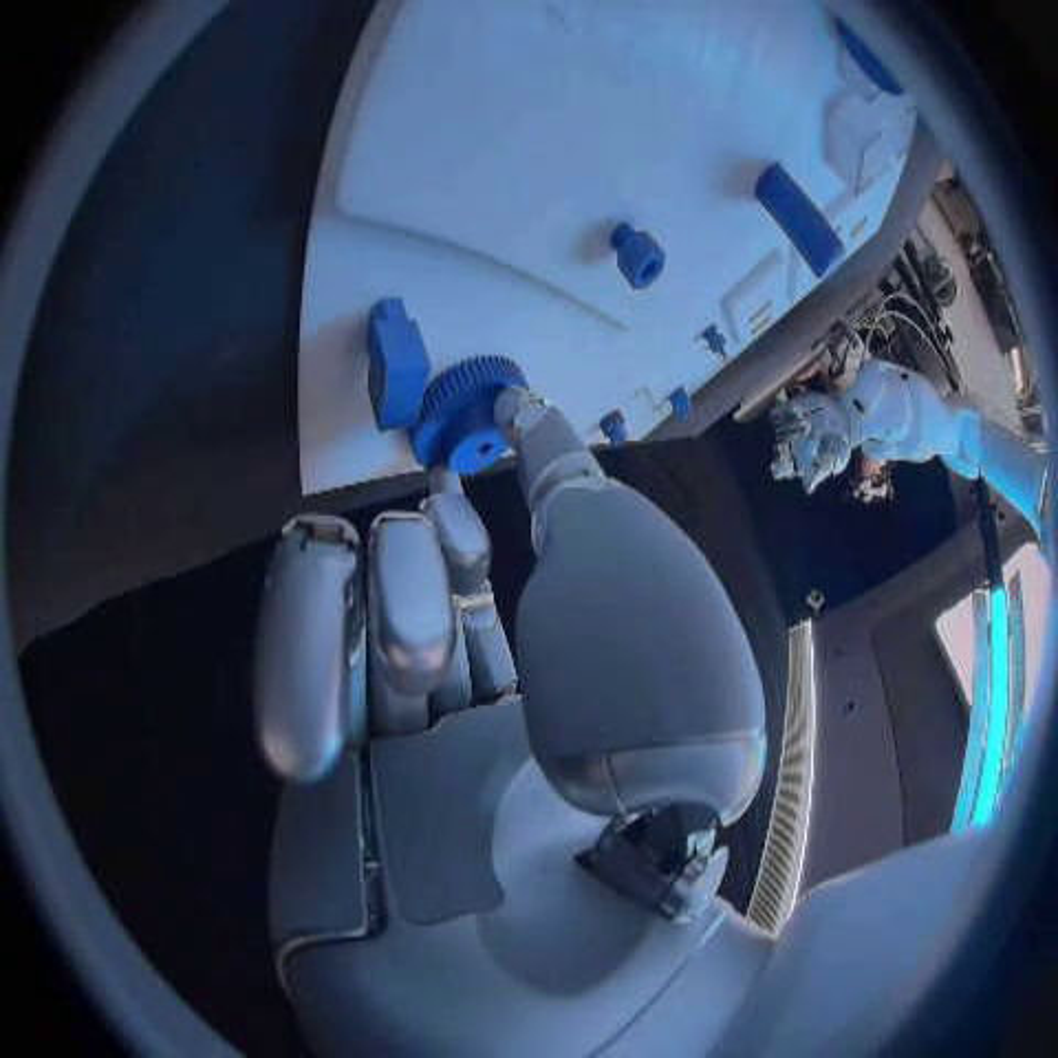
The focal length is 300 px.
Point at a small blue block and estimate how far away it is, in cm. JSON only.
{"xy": [395, 360], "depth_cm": 6.4}
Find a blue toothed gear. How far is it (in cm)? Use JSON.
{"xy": [466, 411], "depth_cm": 12.1}
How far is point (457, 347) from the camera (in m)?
0.10
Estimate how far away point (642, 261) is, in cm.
6.5
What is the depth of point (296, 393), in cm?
8.2
